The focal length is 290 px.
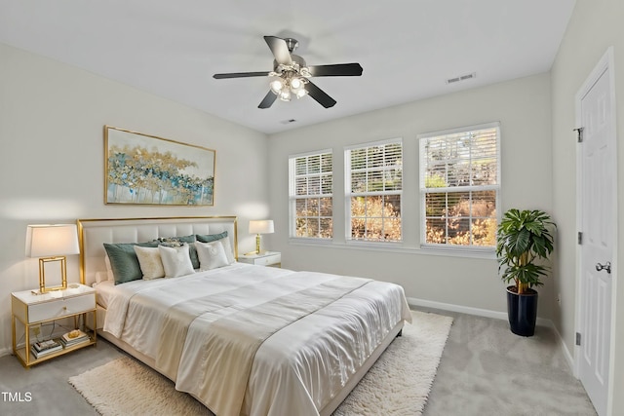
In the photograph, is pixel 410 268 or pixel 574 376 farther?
pixel 410 268

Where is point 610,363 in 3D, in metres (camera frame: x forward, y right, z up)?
(1.61, 1.65, -0.86)

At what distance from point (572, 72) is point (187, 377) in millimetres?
3775

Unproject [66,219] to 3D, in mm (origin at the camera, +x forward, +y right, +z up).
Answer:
(3100, -2607, -124)

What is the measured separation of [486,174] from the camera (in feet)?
12.2

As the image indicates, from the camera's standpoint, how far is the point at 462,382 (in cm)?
230

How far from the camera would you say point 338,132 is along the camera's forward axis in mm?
4859

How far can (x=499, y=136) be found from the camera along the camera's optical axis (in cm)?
356

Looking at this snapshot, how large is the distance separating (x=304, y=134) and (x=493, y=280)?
3.64m

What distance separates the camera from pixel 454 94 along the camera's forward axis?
384cm

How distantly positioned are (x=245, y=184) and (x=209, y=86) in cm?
195

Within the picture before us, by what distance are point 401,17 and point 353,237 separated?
3.18 m

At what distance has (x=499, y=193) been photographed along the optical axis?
3584mm

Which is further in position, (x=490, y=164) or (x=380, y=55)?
(x=490, y=164)

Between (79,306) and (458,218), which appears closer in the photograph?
(79,306)

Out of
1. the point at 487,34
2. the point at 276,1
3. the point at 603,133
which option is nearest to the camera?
the point at 603,133

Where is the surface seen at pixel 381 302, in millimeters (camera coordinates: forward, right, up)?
(2633, 630, -854)

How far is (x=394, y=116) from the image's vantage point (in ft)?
14.1

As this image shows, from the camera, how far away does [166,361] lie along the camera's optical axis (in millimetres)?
2150

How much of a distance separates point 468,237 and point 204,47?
12.4 feet

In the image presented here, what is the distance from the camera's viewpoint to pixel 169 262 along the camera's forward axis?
10.8 ft

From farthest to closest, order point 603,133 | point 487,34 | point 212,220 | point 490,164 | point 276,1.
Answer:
point 212,220 > point 490,164 > point 487,34 > point 276,1 > point 603,133

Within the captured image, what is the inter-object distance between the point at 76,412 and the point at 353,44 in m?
3.60
